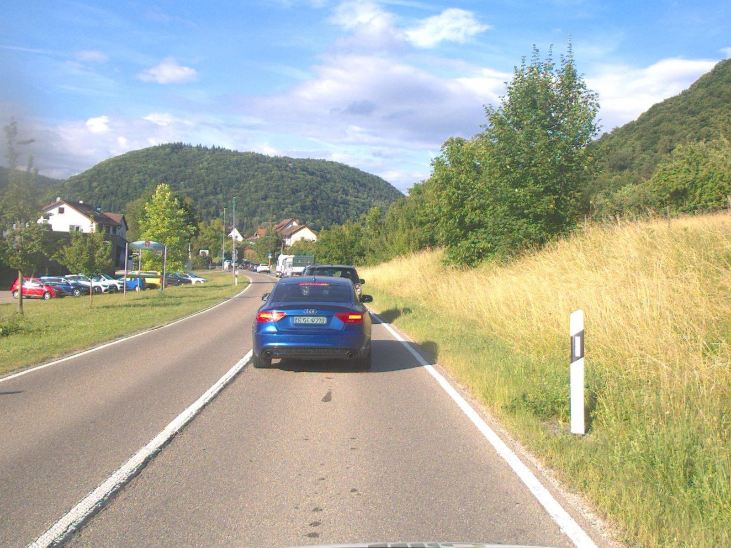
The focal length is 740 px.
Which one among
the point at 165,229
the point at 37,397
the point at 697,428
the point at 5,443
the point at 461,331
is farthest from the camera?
the point at 165,229

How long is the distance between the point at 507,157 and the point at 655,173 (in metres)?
26.5

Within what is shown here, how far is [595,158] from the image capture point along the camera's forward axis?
90.5 ft

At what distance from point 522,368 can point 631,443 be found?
4.08 metres

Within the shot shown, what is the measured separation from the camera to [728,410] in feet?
21.0

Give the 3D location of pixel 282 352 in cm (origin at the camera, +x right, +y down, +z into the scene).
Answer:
(-117, 105, 1043)

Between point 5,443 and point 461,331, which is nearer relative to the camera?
point 5,443

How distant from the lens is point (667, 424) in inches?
214

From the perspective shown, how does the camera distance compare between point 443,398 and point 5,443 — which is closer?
point 5,443

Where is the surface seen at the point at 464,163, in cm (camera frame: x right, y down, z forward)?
(484, -514, 3578)

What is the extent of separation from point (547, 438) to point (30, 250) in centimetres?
2706

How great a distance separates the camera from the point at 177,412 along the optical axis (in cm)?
802

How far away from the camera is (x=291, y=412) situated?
8011 mm

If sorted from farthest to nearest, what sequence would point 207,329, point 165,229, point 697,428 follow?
point 165,229 → point 207,329 → point 697,428

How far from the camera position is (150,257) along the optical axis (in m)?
58.6

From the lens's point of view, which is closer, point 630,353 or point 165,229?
point 630,353

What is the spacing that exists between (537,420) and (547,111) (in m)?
21.2

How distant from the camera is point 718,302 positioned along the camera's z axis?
10.4m

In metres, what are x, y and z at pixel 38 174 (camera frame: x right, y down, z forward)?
(-13.00, -3.78, 29.71)

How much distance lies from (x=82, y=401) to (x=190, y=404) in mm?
1218

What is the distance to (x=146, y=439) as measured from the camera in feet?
21.8

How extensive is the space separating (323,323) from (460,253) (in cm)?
2520

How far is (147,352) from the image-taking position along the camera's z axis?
43.9 ft
